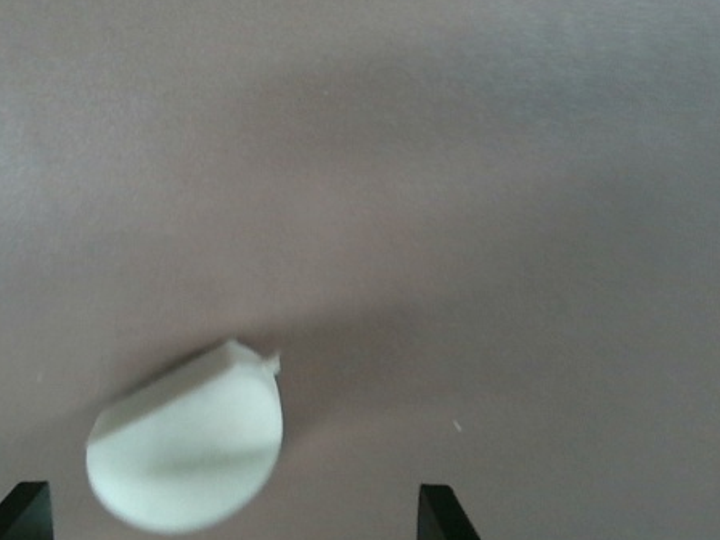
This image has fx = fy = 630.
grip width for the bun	6.6 cm
